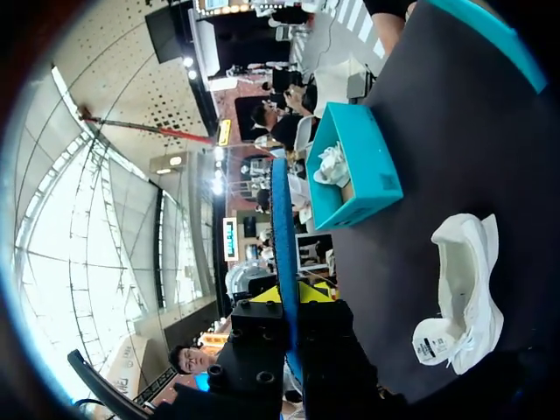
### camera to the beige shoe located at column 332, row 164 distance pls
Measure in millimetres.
577 mm

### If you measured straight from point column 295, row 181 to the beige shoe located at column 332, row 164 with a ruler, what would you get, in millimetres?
1793 mm

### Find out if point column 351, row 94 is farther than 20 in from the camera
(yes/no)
Yes

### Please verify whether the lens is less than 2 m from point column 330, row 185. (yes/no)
Yes

